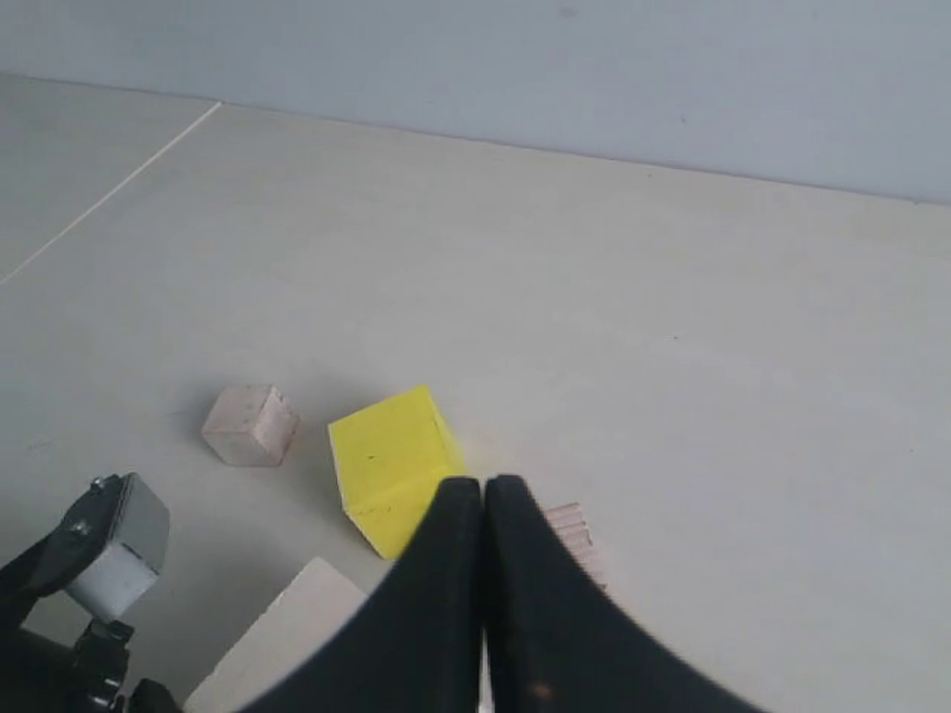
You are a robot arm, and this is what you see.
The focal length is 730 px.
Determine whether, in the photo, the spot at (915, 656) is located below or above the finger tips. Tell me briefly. The spot at (915, 656) appears below the finger tips in the photo.
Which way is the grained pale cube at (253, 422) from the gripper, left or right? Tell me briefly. For the grained pale cube at (253, 422), it's left.
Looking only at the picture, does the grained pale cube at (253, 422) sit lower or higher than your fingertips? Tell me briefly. The grained pale cube at (253, 422) is higher in the picture.
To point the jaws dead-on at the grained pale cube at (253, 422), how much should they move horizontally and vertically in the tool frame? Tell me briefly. Shift 13.9 cm left and 14.8 cm down.
